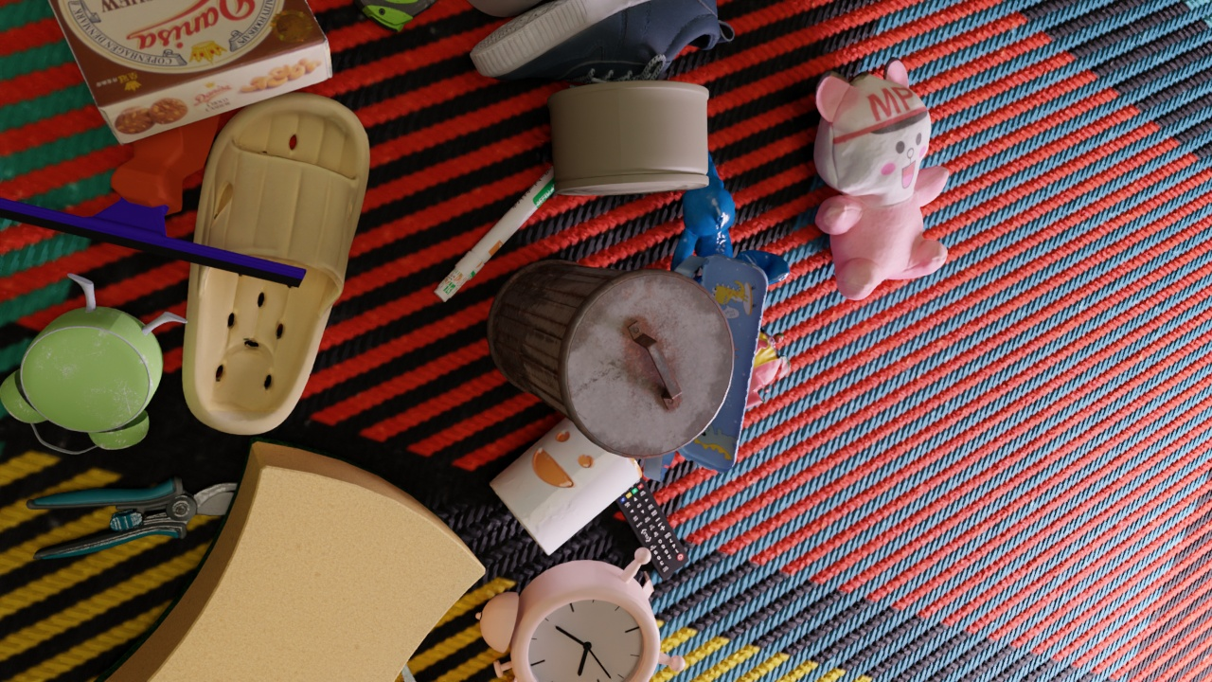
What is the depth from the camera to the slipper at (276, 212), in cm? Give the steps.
Opposite edges: (304, 93), (227, 434)
Actual span across the line of sight ≈ 25.2 cm
Span in pixels = √((304 - 227)² + (434 - 93)²) = 350 px
Focal length ≈ 870 px
Distance = focal length · actual span / span in pixels = 870 · 25.2 / 350 = 62.6 cm
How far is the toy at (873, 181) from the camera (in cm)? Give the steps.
Opposite edges: (836, 73), (903, 279)
Actual span across the line of sight ≈ 20.5 cm
Span in pixels = √((903 - 836)² + (279 - 73)²) = 217 px
Distance = focal length · actual span / span in pixels = 870 · 20.5 / 217 = 82.2 cm
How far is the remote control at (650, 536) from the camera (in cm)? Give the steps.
Opposite edges: (629, 489), (677, 570)
Actual span across the line of sight ≈ 8.9 cm
Span in pixels = √((677 - 629)² + (570 - 489)²) = 94 px
Distance = focal length · actual span / span in pixels = 870 · 8.9 / 94 = 82.4 cm
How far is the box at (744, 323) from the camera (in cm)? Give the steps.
Opposite edges: (698, 256), (660, 480)
Actual span across the line of sight ≈ 19.7 cm
Span in pixels = √((698 - 660)² + (480 - 256)²) = 227 px
Distance = focal length · actual span / span in pixels = 870 · 19.7 / 227 = 75.5 cm
